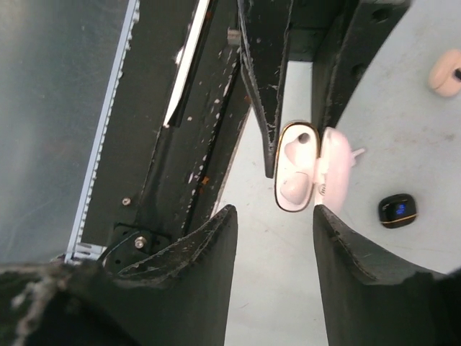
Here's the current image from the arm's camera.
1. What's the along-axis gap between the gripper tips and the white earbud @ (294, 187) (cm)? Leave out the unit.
2.6
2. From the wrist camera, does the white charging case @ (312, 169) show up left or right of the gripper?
right
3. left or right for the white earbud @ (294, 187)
right
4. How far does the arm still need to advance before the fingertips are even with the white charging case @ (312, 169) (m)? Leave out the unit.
0.034
